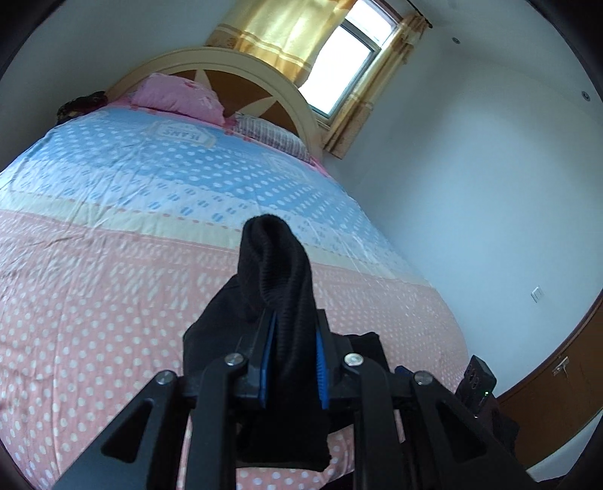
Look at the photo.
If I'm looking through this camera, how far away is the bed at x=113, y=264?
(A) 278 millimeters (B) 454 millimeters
A
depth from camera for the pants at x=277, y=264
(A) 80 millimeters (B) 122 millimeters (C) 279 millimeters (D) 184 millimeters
B
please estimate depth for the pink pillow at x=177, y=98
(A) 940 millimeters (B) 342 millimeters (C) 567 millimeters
A
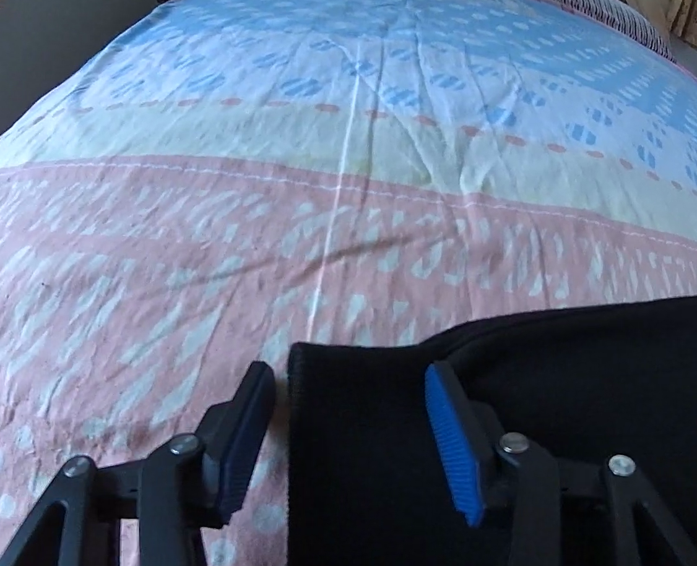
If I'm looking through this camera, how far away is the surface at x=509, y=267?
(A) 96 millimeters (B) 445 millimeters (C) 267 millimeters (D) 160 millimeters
D
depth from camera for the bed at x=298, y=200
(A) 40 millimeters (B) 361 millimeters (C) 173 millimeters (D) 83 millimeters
C
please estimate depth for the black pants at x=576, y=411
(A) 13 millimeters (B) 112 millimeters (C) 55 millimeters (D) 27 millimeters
B
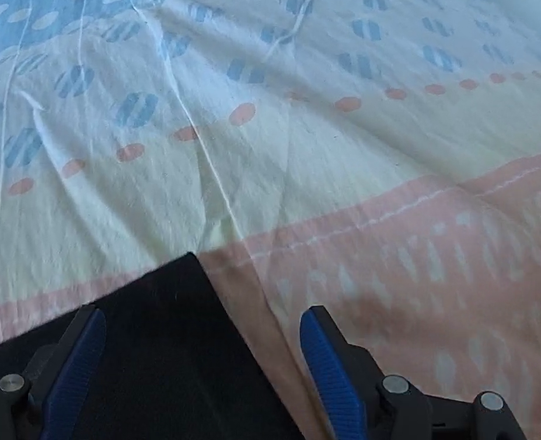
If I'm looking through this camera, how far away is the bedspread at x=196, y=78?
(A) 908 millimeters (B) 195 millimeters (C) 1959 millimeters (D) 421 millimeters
B
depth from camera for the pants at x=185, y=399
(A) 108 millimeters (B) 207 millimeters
A
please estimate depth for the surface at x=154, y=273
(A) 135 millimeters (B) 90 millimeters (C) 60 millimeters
A
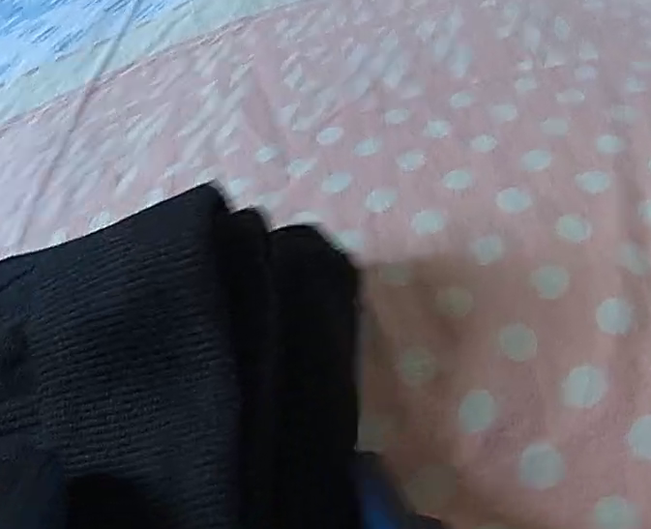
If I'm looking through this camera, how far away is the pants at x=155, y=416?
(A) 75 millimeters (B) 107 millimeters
B
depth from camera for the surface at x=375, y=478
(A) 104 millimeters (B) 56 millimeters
A
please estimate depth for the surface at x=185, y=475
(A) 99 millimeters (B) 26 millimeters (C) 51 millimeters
A
